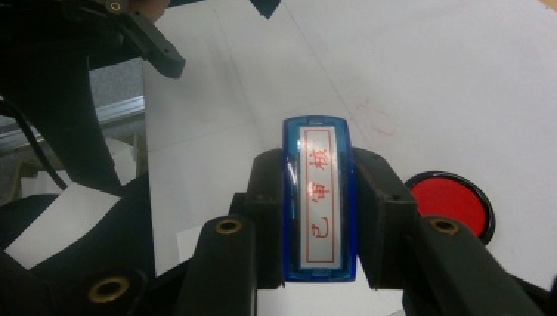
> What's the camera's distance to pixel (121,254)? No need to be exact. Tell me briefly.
Its depth is about 27 cm.
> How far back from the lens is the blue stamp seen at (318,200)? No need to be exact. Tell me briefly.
9 cm or so.
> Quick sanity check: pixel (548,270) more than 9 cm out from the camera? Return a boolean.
True
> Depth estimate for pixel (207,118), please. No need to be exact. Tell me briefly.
Approximately 33 cm.
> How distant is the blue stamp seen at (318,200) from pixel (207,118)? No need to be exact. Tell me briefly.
Approximately 26 cm.
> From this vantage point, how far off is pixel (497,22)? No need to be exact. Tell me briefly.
38 cm.
